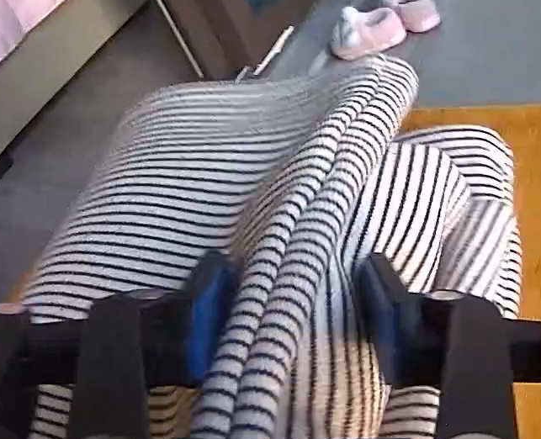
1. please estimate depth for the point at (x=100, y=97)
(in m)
Approx. 1.55 m
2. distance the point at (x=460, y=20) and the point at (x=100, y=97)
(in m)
Approx. 0.90 m
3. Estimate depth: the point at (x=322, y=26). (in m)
Approx. 1.40 m
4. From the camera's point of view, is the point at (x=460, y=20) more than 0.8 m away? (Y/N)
Y
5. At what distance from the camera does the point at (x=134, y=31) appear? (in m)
Approx. 1.75 m
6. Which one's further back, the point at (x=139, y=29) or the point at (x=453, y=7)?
The point at (x=139, y=29)
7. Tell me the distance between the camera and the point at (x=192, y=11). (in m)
Approx. 1.20 m
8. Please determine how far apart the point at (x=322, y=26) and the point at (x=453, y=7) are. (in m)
Approx. 0.31 m
